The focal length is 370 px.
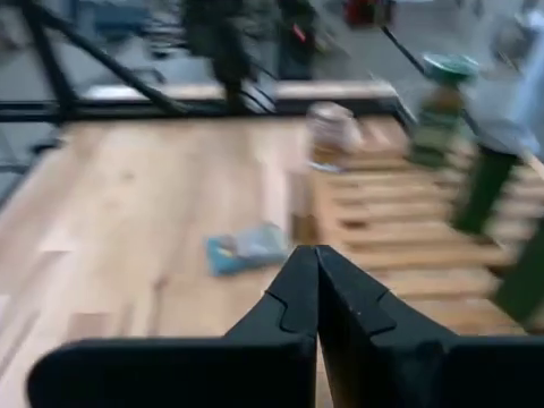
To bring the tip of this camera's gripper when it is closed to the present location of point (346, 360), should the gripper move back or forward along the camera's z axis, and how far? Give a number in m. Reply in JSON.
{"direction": "back", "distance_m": 0.039}

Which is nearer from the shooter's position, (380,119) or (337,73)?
(380,119)

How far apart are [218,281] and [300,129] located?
44.1 centimetres

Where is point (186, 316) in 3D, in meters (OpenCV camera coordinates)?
(-0.104, 0.137, 0.449)

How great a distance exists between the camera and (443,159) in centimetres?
36.2

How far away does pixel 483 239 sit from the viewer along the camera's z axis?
311 millimetres

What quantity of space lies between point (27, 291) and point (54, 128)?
18.43 inches

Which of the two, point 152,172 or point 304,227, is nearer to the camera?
point 304,227

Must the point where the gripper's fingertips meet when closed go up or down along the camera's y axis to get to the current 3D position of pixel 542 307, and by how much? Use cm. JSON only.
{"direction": "down", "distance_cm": 4.7}

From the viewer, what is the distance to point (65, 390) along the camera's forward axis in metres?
0.036

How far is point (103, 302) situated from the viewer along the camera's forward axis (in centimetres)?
46.5

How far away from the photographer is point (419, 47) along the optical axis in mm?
3516

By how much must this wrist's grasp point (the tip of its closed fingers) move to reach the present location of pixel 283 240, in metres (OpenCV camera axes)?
(0.005, 0.034, 0.422)

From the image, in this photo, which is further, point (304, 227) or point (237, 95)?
point (237, 95)

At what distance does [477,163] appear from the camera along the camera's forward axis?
0.927 feet

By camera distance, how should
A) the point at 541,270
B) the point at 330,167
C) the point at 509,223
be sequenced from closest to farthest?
the point at 541,270 → the point at 509,223 → the point at 330,167

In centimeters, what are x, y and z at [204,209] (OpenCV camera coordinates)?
(-11.0, 0.8, 60.6)

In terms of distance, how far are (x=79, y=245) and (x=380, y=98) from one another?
29.28 inches

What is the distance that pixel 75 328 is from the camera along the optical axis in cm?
43.7

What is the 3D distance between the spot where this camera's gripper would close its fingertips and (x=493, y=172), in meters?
0.226

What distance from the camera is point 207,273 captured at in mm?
501

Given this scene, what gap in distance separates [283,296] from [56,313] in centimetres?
47.8

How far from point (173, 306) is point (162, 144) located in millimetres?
408

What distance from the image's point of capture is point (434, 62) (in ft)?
1.090

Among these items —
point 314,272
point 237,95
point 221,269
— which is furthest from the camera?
point 237,95

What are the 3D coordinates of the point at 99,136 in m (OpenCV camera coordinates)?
(-0.368, -0.143, 0.791)

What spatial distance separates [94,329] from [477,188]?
16.91 inches
